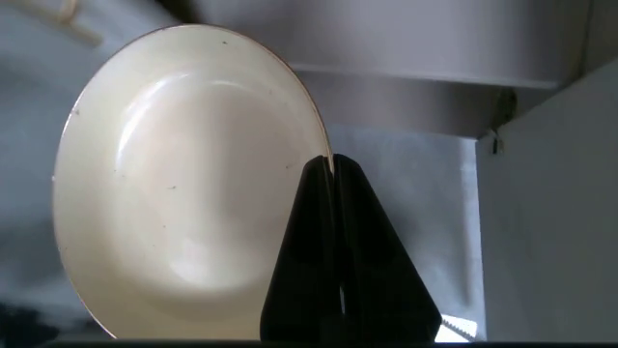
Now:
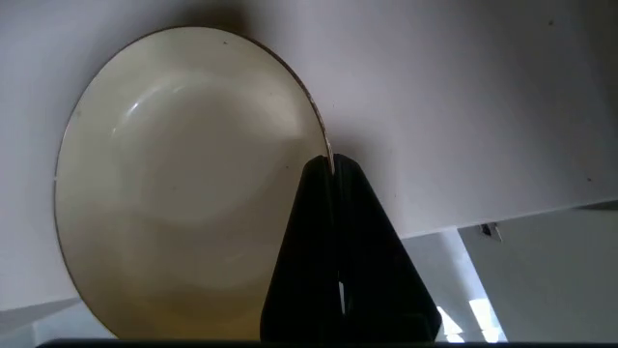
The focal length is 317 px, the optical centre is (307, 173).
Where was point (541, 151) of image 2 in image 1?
[522, 46]
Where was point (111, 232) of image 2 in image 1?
[324, 31]
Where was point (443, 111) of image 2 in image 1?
[486, 18]
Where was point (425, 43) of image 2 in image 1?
out of view
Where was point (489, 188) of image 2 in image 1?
[493, 57]
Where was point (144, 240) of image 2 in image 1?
[335, 40]
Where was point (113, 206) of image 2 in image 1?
[328, 21]
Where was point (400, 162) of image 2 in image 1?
[459, 35]
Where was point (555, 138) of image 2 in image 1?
[530, 42]
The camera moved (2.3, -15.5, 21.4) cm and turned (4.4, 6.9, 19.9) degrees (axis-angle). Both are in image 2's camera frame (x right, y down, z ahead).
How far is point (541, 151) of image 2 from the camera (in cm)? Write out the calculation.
In image 1: (522, 46)
Lens distortion: small
Without the rotation = (522, 46) rotated by (-4.4, -6.9, -19.9) degrees = (420, 27)
Parallax in y = 27 - 151 = -124 px
Pixels from centre = 27 - 173 = -146 px
Depth = (focal length * move down - pixels from centre * move ahead) / parallax = (317 * (-15.5) - (-146) * 21.4) / (-124) = (-4913.5 - (-3124.4)) / (-124) = -1789.1 / (-124) = 14.4 cm
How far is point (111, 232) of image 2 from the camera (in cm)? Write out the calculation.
In image 1: (324, 31)
Lens distortion: small
Without the rotation = (324, 31) rotated by (-4.4, -6.9, -19.9) degrees = (242, 67)
Parallax in y = 67 - 232 = -165 px
Pixels from centre = 67 - 173 = -106 px
Depth = (focal length * move down - pixels from centre * move ahead) / parallax = (317 * (-15.5) - (-106) * 21.4) / (-165) = (-4913.5 - (-2268.4)) / (-165) = -2645.1 / (-165) = 16.0 cm
